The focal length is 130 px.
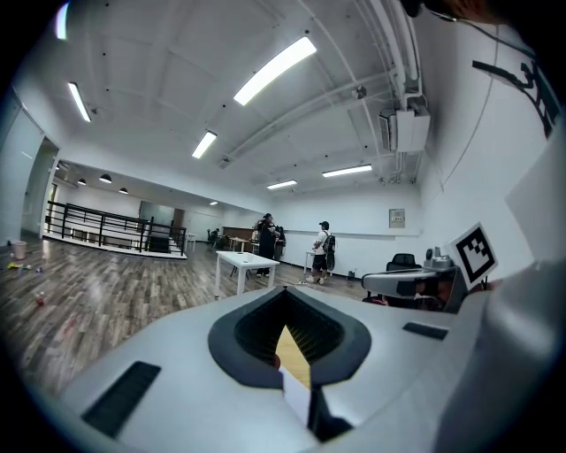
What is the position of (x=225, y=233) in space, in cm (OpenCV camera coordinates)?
(-278.1, 41.9, 612.5)

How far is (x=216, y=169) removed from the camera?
432.7 centimetres

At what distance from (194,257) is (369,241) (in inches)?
225.78

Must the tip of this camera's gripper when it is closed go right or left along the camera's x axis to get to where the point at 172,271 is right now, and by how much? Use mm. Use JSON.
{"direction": "left", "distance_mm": 2477}

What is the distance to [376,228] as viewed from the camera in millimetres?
3545

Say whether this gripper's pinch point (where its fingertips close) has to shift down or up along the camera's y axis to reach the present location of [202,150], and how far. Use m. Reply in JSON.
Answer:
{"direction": "up", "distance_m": 1.696}

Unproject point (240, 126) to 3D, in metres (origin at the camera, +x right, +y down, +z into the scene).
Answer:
(-1.031, -2.350, 2.725)

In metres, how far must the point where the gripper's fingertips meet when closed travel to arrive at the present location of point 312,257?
4.97

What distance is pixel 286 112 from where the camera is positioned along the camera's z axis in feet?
7.29

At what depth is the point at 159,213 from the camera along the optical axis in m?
4.59

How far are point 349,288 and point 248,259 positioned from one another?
9.004 feet

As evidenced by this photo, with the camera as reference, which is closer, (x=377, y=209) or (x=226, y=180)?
(x=377, y=209)

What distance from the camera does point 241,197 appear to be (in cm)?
520.0

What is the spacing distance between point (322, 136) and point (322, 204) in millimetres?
2514

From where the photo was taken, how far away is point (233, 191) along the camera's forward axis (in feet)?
16.18

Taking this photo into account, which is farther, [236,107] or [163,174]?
[163,174]

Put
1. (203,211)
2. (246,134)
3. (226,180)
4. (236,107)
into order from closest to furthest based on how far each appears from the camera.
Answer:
(236,107) → (246,134) → (226,180) → (203,211)

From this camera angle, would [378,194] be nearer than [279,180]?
Yes

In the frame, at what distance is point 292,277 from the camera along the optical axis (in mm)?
3634

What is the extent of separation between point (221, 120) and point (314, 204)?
4004 mm

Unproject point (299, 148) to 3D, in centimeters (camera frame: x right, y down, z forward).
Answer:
(42.9, -200.5, 322.4)

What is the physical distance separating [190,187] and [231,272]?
2986mm

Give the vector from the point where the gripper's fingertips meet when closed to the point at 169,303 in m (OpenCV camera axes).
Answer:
(-1.536, 1.006, 1.212)

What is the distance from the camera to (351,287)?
3024 millimetres

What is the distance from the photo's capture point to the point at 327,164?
11.946 feet

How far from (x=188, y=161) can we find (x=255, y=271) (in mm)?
4071

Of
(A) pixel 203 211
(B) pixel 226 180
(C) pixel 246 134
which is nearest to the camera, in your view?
(C) pixel 246 134
